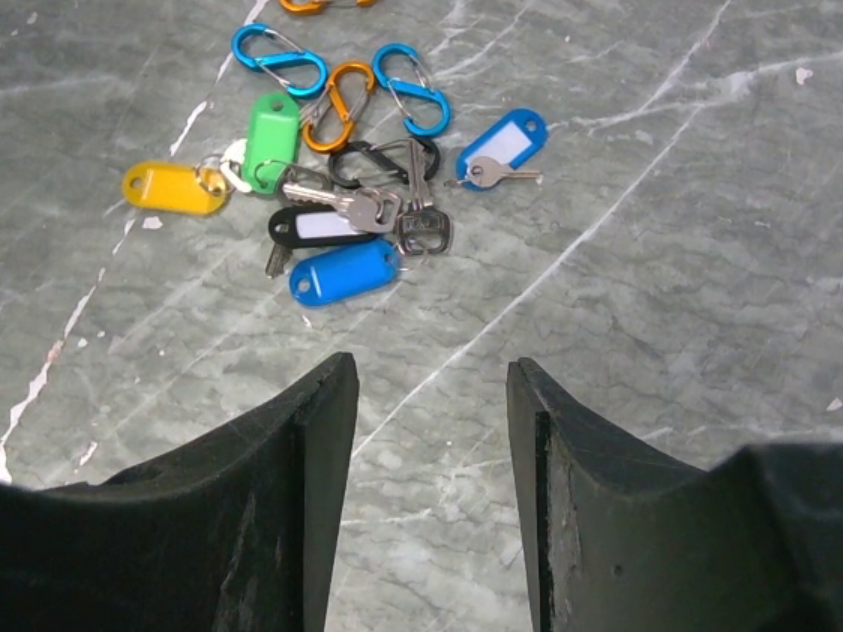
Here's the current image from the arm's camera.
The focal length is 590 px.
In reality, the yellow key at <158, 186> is 21 millimeters wide.
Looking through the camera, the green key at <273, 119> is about 273 millimeters away.
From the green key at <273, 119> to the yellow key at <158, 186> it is 61 millimeters.
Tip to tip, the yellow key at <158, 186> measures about 50 millimeters.
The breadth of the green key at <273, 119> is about 22 millimeters.
